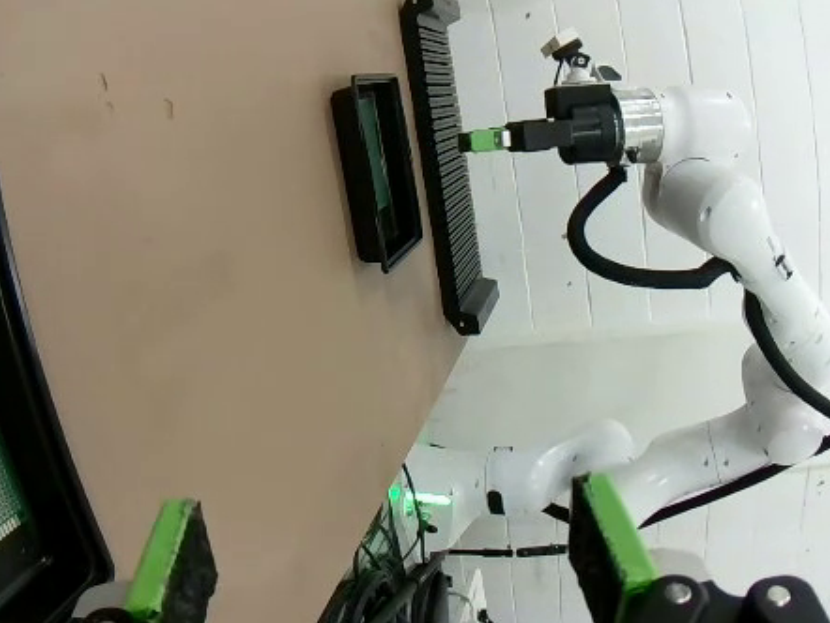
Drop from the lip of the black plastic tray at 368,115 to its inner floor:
2.2 cm
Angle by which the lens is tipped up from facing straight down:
73°
